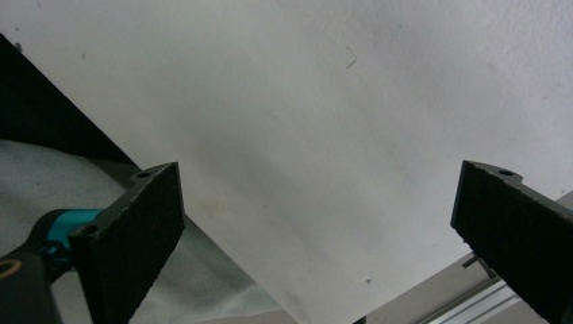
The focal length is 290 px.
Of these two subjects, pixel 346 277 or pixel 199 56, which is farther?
pixel 346 277

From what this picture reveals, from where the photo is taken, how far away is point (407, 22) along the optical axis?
11.5cm

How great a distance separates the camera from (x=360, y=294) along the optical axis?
0.486 ft

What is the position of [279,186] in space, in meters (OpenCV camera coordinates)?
(-0.003, 0.011, 0.134)

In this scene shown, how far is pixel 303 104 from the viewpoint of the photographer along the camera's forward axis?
0.124 meters

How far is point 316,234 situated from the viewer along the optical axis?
0.458 ft

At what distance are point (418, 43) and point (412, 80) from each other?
14mm

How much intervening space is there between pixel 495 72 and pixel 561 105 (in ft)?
0.108

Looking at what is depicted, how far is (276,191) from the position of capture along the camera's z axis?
13.4 cm

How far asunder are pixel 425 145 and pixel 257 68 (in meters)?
0.079

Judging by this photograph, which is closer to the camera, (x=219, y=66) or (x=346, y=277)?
(x=219, y=66)

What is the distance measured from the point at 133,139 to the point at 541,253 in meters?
0.145

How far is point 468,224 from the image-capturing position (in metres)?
0.090

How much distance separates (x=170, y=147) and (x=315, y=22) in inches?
3.19

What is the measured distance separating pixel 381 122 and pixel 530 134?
0.213 feet

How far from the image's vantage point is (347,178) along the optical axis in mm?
132

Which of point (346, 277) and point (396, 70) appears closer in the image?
point (396, 70)

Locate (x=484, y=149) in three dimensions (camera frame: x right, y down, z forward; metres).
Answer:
(0.087, -0.006, 0.127)

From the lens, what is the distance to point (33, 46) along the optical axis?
121 millimetres

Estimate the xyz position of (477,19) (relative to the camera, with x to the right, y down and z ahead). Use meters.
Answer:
(0.075, -0.056, 0.114)

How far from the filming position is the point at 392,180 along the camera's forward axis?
0.432 ft
